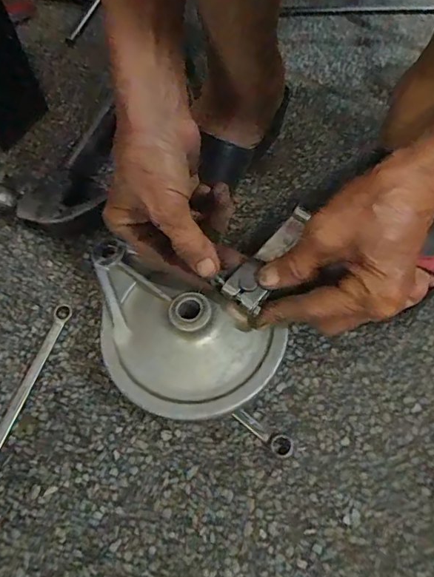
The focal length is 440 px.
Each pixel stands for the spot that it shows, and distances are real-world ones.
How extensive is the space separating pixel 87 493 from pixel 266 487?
0.405 ft

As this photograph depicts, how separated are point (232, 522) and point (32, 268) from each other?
26.2 centimetres

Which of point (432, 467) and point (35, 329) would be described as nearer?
point (432, 467)

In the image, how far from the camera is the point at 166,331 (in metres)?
0.311

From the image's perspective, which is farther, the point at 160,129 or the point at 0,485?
the point at 0,485

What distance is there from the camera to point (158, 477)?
12.33 inches

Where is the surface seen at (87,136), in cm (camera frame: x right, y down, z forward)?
(-13.1, -15.4, 43.0)

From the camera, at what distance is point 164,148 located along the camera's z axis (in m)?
0.260

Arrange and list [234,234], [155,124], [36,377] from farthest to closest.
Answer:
[234,234]
[36,377]
[155,124]

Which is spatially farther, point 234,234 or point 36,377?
point 234,234

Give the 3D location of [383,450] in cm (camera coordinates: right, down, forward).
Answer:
(11.5, 11.1, 31.7)

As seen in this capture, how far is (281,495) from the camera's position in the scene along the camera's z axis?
0.306 metres

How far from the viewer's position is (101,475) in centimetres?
31.6

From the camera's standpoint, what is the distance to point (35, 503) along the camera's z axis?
12.13 inches

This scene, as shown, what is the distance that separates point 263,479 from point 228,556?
0.165 ft

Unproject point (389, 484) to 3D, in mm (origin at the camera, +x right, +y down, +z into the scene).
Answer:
(116, 131, 309)

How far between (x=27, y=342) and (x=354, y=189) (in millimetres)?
278

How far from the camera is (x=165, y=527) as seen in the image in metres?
0.299

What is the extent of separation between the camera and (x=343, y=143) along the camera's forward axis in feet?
1.474

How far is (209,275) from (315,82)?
1.063 feet

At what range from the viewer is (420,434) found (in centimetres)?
32.1

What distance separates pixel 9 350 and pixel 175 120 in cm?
23.1

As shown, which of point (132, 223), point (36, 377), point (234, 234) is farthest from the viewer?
point (234, 234)
